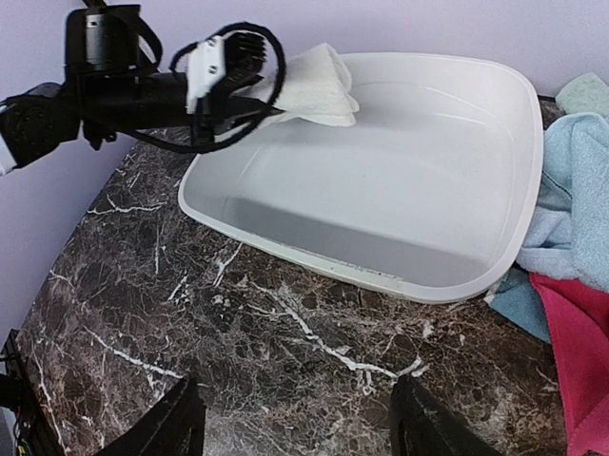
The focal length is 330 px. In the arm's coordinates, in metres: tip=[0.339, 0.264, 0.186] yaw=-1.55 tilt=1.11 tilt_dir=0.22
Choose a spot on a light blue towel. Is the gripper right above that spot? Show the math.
Light blue towel: at (565, 246)
Spot straight below the gripper: (380, 413)
Error right in the image: about 0.175 m
Error up in the image: about 0.091 m
Image right, in the arm's axes = (cos(yaw), sin(yaw)) = (cos(-1.55), sin(-1.55)) = (0.021, -1.000)
Image up, in the arm's axes = (-sin(yaw), cos(yaw)) = (1.000, 0.021)
Move = error right * image right + error up * image up = 0.175 * (0.021, -1.000) + 0.091 * (1.000, 0.021) = (0.095, -0.173) m
New position = tip + move = (0.339, 0.264) + (0.095, -0.173) = (0.434, 0.091) m
Distance to move = sqrt(0.095^2 + (-0.173)^2) = 0.197 m
Lined up (within 0.02 m)? 0.197 >= 0.02, so no
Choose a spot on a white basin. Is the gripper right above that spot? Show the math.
White basin: at (409, 203)
Spot straight below the gripper: (380, 413)
Error right in the image: about 0.056 m
Error up in the image: about 0.193 m
Image right, in the arm's axes = (cos(yaw), sin(yaw)) = (cos(-1.55), sin(-1.55)) = (0.021, -1.000)
Image up, in the arm's axes = (-sin(yaw), cos(yaw)) = (1.000, 0.021)
Move = error right * image right + error up * image up = 0.056 * (0.021, -1.000) + 0.193 * (1.000, 0.021) = (0.194, -0.052) m
New position = tip + move = (0.339, 0.264) + (0.194, -0.052) = (0.533, 0.212) m
Distance to move = sqrt(0.194^2 + (-0.052)^2) = 0.201 m
Lined up (within 0.02 m)? 0.201 >= 0.02, so no
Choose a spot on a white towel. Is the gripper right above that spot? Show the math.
White towel: at (314, 95)
Spot straight below the gripper: (380, 413)
Error right in the image: about -0.003 m
Error up in the image: about 0.254 m
Image right, in the arm's axes = (cos(yaw), sin(yaw)) = (cos(-1.55), sin(-1.55)) = (0.021, -1.000)
Image up, in the arm's axes = (-sin(yaw), cos(yaw)) = (1.000, 0.021)
Move = error right * image right + error up * image up = -0.003 * (0.021, -1.000) + 0.254 * (1.000, 0.021) = (0.254, 0.008) m
New position = tip + move = (0.339, 0.264) + (0.254, 0.008) = (0.593, 0.272) m
Distance to move = sqrt(0.254^2 + 0.008^2) = 0.254 m
Lined up (within 0.02 m)? 0.254 >= 0.02, so no
